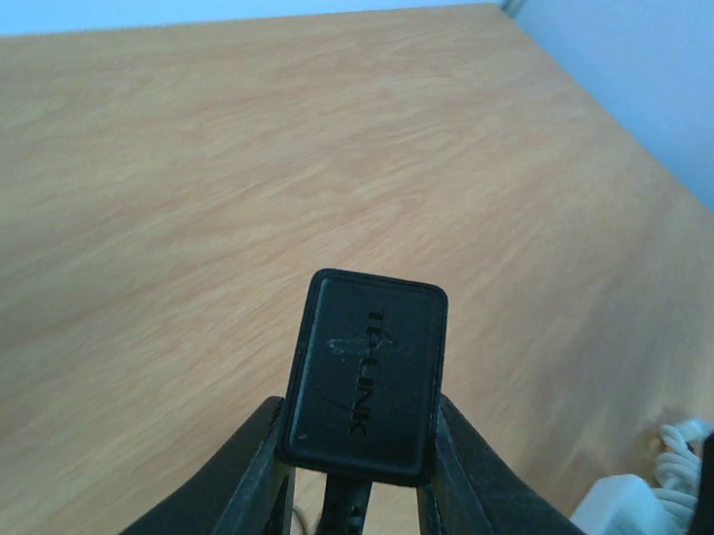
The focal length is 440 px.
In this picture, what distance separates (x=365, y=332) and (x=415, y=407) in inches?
0.63

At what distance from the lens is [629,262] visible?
45.0 cm

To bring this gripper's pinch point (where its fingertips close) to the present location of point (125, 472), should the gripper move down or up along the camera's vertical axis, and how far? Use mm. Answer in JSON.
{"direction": "down", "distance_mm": 55}

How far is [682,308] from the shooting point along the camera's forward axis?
44.7 cm

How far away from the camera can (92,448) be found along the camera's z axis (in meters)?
0.183

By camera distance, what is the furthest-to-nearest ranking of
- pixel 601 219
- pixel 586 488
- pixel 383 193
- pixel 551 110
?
pixel 551 110 > pixel 601 219 > pixel 383 193 > pixel 586 488

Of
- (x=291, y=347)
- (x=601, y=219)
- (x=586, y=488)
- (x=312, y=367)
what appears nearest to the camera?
(x=312, y=367)

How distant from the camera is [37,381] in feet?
0.615

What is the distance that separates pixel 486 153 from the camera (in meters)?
0.443

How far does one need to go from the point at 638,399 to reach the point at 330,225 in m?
0.281

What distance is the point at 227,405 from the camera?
215 millimetres

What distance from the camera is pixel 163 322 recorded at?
0.223m

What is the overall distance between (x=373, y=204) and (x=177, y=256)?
15.0 cm

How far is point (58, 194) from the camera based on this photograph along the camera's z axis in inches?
9.23

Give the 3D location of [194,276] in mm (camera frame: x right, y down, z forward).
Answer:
(-88, 7, 243)

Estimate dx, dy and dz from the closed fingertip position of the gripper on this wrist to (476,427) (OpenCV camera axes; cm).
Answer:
(7.6, 6.7, 17.3)

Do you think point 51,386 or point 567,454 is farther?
point 567,454

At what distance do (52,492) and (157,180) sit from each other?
0.558 ft

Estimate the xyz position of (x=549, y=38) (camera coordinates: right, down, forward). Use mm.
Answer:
(319, -368, 704)

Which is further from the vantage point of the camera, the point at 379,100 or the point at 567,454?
the point at 379,100

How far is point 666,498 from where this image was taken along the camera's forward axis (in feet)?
0.901

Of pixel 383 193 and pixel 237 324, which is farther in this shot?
pixel 383 193

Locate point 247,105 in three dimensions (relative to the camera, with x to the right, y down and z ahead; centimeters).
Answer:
(-8.1, -12.1, 33.2)

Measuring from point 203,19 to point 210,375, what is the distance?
0.997 ft

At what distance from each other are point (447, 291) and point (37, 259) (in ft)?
0.818

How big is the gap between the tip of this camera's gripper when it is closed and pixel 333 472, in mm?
21

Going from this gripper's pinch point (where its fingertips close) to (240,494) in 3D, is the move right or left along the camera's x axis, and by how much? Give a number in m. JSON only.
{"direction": "left", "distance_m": 0.017}
